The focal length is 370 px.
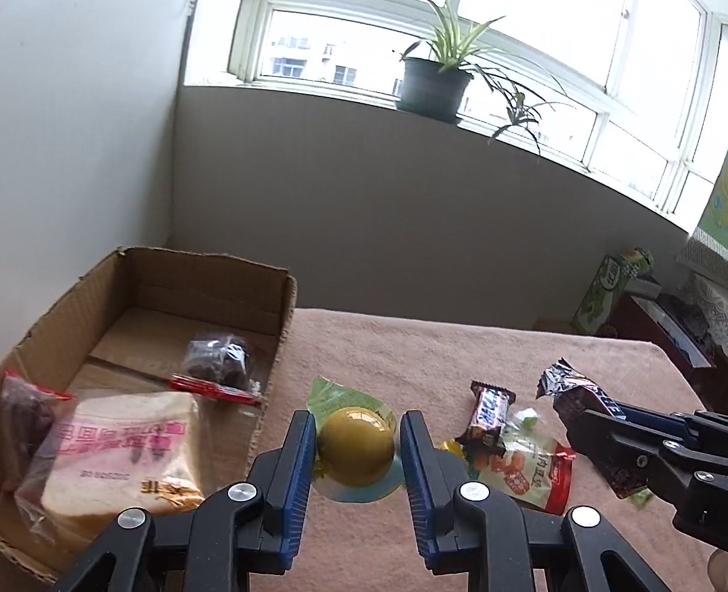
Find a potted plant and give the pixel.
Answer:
[434,82]

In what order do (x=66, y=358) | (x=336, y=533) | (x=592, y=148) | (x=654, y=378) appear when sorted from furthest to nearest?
(x=592, y=148), (x=654, y=378), (x=66, y=358), (x=336, y=533)

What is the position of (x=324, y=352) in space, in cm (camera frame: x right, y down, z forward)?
(-3.3, 4.8, 30.9)

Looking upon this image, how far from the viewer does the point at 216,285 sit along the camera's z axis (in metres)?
0.293

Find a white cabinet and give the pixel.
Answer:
(32,134)

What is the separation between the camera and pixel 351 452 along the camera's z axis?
0.104 metres

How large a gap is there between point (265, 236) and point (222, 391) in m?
0.570

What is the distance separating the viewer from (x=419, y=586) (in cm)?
15.6

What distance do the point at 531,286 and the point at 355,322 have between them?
722mm

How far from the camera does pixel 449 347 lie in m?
0.356

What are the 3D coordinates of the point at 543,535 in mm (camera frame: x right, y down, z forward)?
(39, 51, 61)

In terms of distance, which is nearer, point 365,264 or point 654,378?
point 654,378

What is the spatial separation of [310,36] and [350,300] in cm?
104.7

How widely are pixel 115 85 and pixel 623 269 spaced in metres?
1.134

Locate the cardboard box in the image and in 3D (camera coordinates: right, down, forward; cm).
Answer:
(219, 274), at (-11.8, -1.9, 29.0)

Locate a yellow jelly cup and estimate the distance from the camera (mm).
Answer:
(355, 453), 104 mm

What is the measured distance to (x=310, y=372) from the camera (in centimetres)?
28.6

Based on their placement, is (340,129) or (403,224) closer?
(340,129)

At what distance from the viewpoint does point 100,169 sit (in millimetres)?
358

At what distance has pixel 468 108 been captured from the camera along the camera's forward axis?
4.481 ft

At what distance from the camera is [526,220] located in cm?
81.1
